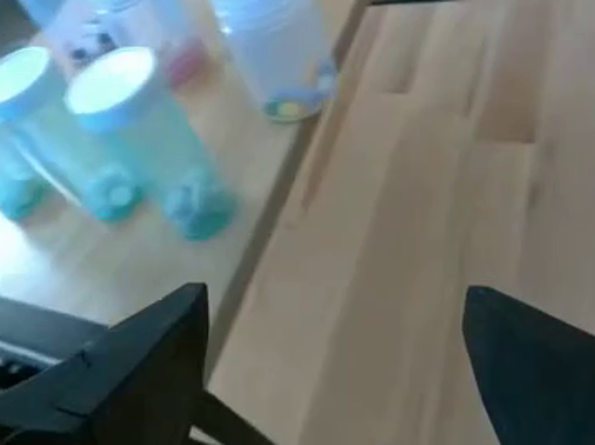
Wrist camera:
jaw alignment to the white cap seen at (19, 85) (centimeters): 9.2 left, then 3.8 up
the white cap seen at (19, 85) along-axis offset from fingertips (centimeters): 6.3
